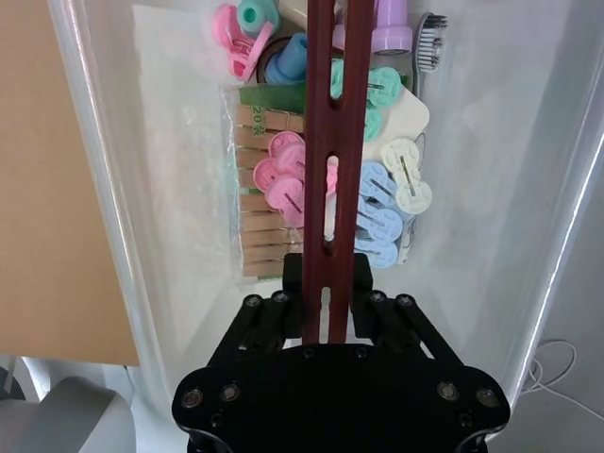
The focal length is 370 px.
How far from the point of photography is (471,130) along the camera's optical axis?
0.275m

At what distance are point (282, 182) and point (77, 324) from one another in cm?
37.0

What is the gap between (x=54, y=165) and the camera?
361 mm

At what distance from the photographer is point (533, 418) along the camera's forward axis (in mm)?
1151

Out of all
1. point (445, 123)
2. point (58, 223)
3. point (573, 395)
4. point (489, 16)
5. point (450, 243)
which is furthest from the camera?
point (573, 395)

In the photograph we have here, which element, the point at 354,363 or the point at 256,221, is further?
the point at 256,221

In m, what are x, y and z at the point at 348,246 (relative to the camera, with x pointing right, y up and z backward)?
(0.019, -0.008, -0.148)

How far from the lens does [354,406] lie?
10.5cm

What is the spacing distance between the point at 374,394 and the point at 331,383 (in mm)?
13

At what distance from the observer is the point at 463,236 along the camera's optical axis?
315 millimetres

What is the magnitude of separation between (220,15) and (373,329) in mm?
212

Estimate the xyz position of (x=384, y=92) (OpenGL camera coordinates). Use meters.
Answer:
(0.055, 0.088, -0.240)

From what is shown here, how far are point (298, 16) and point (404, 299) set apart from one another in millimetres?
196

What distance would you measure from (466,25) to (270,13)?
130 mm

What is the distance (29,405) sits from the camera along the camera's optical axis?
555mm

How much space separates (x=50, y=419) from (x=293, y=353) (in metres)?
0.534

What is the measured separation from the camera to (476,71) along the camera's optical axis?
256mm

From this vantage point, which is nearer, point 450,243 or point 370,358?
point 370,358

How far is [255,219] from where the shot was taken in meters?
0.279

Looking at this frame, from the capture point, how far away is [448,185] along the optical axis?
0.294 meters

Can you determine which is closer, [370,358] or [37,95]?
[370,358]

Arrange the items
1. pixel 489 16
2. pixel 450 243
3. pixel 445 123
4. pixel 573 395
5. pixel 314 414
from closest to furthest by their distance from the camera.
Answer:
pixel 314 414
pixel 489 16
pixel 445 123
pixel 450 243
pixel 573 395

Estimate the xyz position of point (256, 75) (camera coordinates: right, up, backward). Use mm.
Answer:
(-31, 107, -258)
